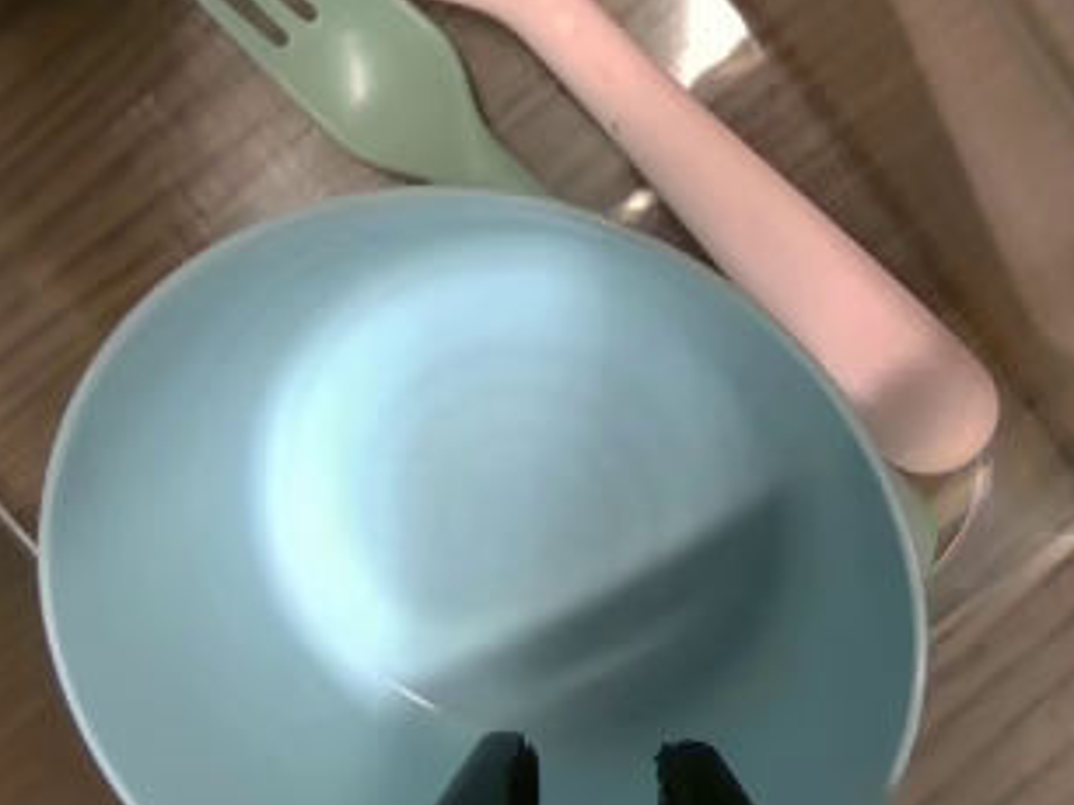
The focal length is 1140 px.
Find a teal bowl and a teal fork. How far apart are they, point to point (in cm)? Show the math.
Teal bowl: pixel (467, 495), depth ≈ 19.1 cm
Teal fork: pixel (358, 50), depth ≈ 18.6 cm
Difference across the image ≈ 7.5 cm
Depth difference = 19.1 − 18.6 = 0.5 cm
Distance = √(difference across the image² + depth difference²) = √(7.5² + 0.5²) = 7.5 cm
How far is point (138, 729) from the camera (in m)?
0.164
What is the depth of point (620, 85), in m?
0.179
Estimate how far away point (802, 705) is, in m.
0.167
